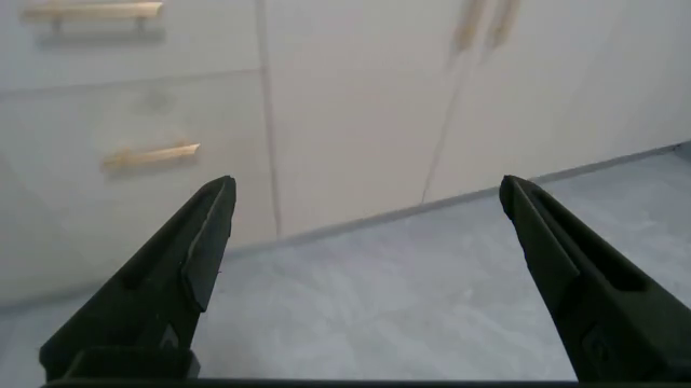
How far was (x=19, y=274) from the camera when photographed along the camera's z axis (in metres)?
0.691

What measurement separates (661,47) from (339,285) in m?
1.080

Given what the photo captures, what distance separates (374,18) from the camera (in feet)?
1.919

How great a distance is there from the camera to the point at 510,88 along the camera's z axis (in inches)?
32.74

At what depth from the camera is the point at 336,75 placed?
25.02 inches

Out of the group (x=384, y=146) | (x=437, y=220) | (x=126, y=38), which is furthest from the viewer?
(x=437, y=220)

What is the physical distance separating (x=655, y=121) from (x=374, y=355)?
128.9 centimetres

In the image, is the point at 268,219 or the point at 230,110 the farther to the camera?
the point at 268,219

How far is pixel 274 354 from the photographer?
84.7 centimetres

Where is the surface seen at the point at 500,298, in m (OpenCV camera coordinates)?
(0.456, 0.303, 1.011)

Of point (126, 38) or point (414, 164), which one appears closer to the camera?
point (126, 38)

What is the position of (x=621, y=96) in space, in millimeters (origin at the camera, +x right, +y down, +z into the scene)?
(831, -292, 1033)

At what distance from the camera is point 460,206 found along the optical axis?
1148 millimetres

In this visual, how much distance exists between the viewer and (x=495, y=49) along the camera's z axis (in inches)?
28.61

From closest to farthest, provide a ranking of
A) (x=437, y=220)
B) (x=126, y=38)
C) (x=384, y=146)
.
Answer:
(x=126, y=38) → (x=384, y=146) → (x=437, y=220)

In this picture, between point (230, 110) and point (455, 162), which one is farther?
point (455, 162)

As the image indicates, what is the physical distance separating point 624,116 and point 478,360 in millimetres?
917

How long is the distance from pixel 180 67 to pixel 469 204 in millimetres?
944

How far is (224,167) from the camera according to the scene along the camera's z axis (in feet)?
2.230

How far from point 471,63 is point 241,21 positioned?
0.475 m

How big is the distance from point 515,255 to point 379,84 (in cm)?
73.7

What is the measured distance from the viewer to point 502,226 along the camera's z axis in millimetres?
1129

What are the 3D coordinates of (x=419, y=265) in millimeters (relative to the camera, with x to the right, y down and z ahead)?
(222, 210, 1022)
